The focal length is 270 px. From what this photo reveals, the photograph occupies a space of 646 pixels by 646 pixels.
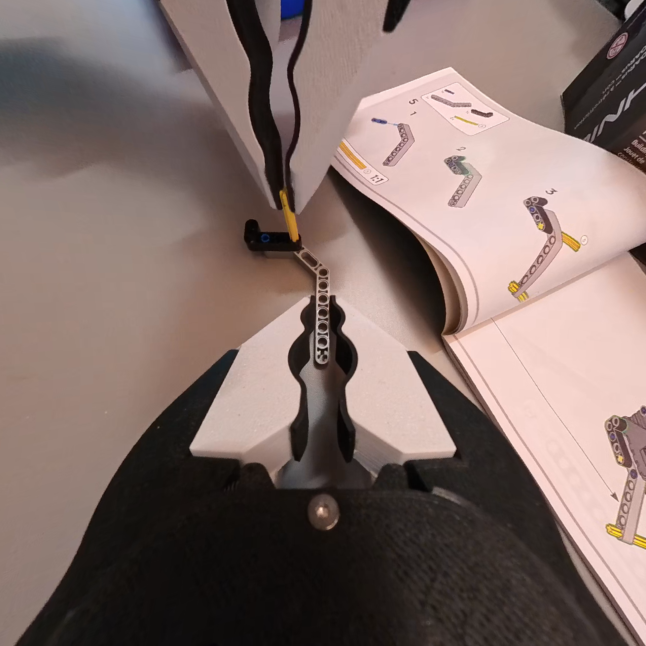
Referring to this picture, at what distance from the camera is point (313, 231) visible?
0.552 feet

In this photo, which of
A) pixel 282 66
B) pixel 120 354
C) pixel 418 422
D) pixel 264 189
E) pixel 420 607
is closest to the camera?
pixel 420 607

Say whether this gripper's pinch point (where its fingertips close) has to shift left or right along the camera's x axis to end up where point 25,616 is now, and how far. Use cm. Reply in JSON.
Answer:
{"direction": "left", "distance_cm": 12.6}

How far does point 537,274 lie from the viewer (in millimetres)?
125

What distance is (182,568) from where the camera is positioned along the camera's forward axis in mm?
43

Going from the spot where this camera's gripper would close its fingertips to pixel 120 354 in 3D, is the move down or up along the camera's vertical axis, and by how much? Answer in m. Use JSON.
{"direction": "down", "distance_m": 0.031}

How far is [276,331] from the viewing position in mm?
103

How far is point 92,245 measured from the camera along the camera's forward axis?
6.44 inches

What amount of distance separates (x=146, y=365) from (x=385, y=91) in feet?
0.807

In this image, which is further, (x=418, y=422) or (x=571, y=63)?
(x=571, y=63)

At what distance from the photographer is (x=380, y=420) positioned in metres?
0.071

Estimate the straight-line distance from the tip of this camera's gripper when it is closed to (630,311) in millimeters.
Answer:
174

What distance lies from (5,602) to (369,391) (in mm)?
184

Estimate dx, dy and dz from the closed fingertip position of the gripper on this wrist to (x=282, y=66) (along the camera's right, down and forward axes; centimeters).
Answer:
(-3.1, -18.2, 5.4)

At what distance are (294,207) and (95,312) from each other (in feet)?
0.421

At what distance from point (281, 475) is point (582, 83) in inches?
12.27

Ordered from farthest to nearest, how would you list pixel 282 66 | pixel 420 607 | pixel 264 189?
pixel 282 66 → pixel 264 189 → pixel 420 607

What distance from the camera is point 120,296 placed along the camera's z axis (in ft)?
0.509

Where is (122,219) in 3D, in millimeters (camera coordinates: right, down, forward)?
(-125, -65, 169)

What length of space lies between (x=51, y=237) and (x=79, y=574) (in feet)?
0.644

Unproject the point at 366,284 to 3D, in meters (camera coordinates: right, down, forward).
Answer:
(0.026, -0.023, 0.159)

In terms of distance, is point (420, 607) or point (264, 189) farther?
point (264, 189)

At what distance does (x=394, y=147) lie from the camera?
17.6 cm

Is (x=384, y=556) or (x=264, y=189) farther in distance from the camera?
(x=264, y=189)

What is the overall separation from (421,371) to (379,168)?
139 millimetres

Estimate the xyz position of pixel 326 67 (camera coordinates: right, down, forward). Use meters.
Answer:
(0.001, -0.070, 0.074)

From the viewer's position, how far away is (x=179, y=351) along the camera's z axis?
0.482 feet
